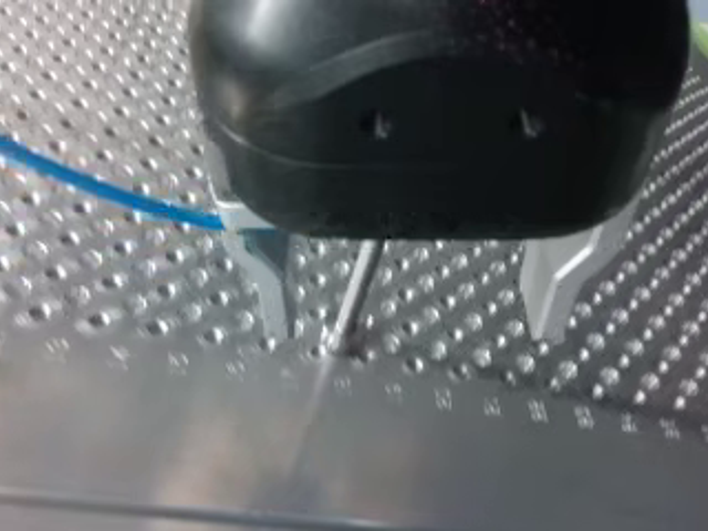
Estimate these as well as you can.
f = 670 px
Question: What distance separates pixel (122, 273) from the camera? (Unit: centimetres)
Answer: 26.4 cm

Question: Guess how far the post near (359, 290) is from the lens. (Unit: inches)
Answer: 9.9 in

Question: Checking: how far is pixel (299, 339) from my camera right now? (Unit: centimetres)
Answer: 26.3 cm

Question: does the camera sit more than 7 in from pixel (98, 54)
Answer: Yes

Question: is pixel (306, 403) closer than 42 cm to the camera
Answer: Yes

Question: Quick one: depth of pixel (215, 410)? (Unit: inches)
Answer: 9.0 in

